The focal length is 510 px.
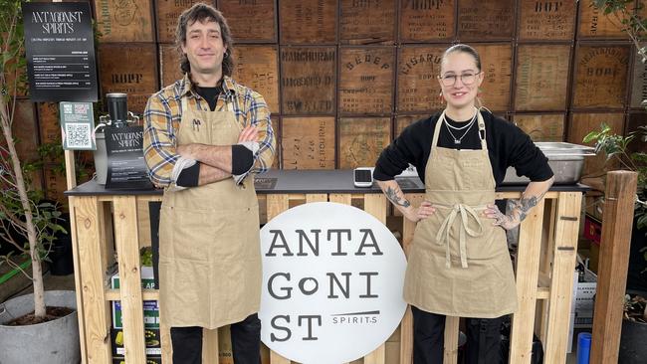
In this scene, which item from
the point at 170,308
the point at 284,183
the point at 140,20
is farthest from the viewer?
the point at 140,20

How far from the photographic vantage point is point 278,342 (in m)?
2.45

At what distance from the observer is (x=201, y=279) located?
202cm

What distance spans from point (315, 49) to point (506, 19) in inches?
60.8

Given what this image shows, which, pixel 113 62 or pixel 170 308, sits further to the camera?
pixel 113 62

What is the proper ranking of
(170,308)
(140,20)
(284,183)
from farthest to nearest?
(140,20) > (284,183) > (170,308)

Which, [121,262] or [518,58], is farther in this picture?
[518,58]

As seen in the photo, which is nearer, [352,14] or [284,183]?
[284,183]

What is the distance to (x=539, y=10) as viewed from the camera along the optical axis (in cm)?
410

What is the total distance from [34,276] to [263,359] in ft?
4.27

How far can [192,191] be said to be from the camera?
1969 mm

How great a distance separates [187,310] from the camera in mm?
2037

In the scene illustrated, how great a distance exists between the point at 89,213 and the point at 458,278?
1.65 meters

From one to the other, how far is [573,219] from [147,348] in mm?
2096

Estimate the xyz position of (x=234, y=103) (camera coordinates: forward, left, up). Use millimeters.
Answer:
(2025, 352, 309)

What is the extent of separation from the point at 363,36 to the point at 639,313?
8.85ft

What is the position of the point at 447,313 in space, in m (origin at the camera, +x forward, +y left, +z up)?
(2.07, -0.50, -0.53)

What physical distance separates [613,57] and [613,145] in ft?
6.31

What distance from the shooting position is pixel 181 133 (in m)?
1.99

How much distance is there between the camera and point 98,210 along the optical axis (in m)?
2.33

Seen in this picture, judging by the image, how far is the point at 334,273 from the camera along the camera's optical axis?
2414 millimetres

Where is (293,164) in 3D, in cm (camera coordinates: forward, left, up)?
(430, 25, 15)

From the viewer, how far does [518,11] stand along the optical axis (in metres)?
4.09
